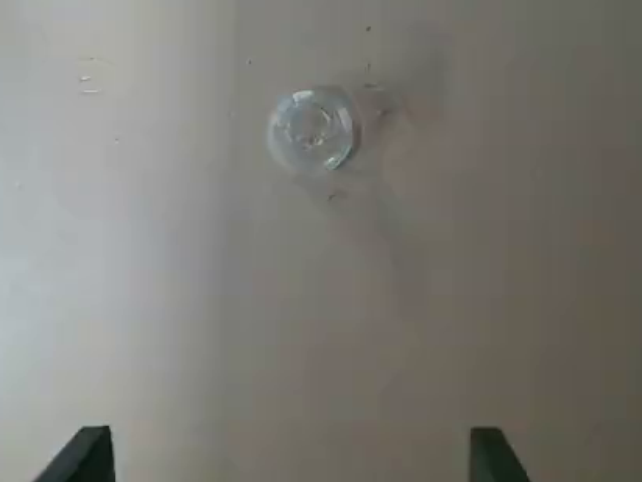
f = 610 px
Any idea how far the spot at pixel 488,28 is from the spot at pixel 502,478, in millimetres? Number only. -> 557
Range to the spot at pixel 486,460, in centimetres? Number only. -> 12.6
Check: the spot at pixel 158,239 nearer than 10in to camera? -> nope
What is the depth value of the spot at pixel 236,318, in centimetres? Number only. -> 63.4
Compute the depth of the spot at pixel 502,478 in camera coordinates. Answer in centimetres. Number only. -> 11.6
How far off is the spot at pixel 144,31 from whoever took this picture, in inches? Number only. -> 23.4
